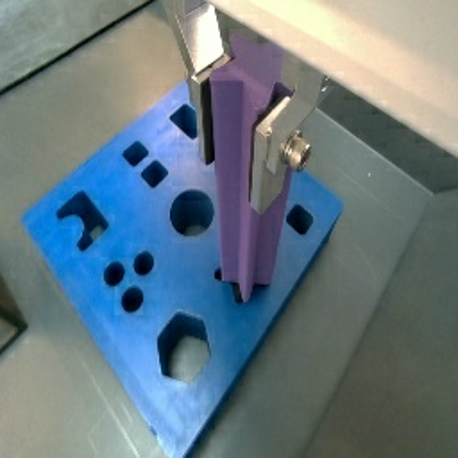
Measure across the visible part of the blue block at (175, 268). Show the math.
True span ≈ 23.4 cm
Endpoints: (60, 185), (266, 334)
Apparent span = √((266 − 60)² + (334 − 185)²) = 254 px
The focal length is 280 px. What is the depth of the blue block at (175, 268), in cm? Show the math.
Depth = focal length × true span / apparent span = 280 × 23.4 / 254 = 25.8 cm
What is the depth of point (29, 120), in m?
0.400
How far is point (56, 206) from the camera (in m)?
0.277
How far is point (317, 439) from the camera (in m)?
0.230
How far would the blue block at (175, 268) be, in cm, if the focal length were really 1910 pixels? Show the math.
Depth = focal length × true span / apparent span = 1910 × 23.4 / 254 = 176.0 cm
